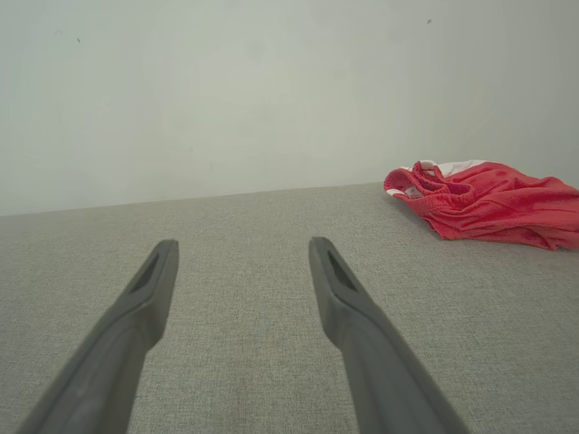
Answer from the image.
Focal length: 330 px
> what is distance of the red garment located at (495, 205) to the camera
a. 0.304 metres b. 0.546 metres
a.
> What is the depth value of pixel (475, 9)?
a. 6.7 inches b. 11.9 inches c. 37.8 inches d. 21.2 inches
d.
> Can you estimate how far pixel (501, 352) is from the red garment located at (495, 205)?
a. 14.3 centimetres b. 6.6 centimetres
a.
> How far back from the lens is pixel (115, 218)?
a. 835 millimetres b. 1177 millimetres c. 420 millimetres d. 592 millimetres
c.
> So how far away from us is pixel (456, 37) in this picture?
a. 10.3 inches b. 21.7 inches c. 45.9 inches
b.
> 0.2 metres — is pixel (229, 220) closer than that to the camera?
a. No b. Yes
a.
